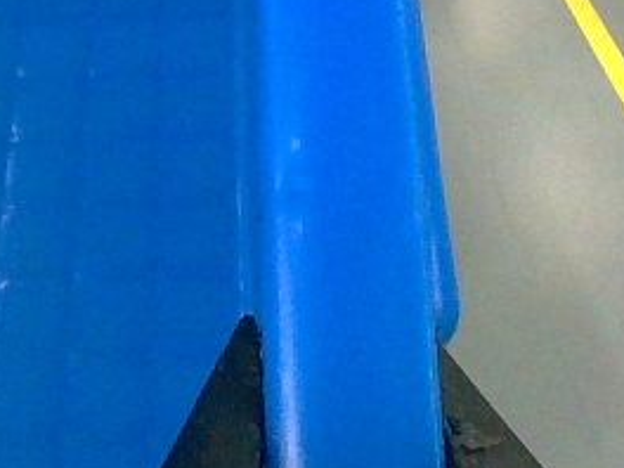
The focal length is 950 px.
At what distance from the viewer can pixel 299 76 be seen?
0.097 metres

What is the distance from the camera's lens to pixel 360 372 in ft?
0.268

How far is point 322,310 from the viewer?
0.085m

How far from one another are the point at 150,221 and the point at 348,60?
0.532ft

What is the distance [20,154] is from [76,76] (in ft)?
0.096

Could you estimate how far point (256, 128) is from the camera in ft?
0.327

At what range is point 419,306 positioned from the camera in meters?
0.086

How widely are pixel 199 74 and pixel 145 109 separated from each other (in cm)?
2.0

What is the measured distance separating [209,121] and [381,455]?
0.659 feet

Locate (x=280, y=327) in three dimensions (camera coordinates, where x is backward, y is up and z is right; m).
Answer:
(-0.084, -0.008, -0.003)

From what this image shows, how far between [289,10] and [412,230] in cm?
2.8

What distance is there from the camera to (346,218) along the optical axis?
0.296ft

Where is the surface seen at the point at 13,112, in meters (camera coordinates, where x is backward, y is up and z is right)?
(-0.269, 0.035, -0.087)

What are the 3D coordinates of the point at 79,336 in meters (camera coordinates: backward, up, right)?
(-0.237, -0.025, -0.058)

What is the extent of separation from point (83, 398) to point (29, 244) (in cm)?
4.5

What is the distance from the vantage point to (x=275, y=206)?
0.091 meters

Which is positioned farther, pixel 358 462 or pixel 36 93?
pixel 36 93

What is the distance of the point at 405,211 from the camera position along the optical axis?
91 mm

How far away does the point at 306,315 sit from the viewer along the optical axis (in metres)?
0.085
